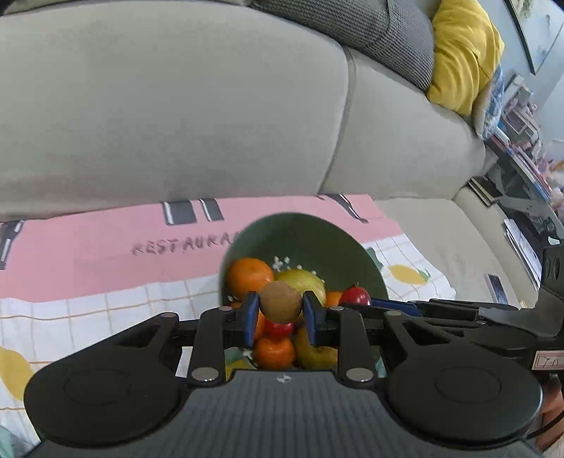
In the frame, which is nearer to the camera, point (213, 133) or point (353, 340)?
point (353, 340)

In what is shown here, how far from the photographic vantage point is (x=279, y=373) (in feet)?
0.20

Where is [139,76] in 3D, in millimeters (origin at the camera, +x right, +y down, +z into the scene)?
(-171, -186, 233)

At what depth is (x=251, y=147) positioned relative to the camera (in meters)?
0.37

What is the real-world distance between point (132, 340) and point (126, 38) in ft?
1.05

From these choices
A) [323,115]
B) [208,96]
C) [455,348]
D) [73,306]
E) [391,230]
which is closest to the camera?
[455,348]

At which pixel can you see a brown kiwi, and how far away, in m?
[280, 305], 0.134 m

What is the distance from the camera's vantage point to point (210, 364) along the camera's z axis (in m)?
0.07

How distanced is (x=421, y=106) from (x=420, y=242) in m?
0.33

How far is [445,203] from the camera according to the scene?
2.531 feet

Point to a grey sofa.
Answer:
(169,116)

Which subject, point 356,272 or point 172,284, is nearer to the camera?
point 172,284

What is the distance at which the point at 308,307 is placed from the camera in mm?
122

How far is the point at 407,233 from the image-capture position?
536mm

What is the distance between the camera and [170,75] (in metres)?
0.25

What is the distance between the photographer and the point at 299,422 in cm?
4.6

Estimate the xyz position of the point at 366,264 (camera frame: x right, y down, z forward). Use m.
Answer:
(0.097, 0.034, 0.308)

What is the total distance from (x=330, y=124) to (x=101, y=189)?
368 mm

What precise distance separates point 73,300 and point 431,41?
82.4 centimetres
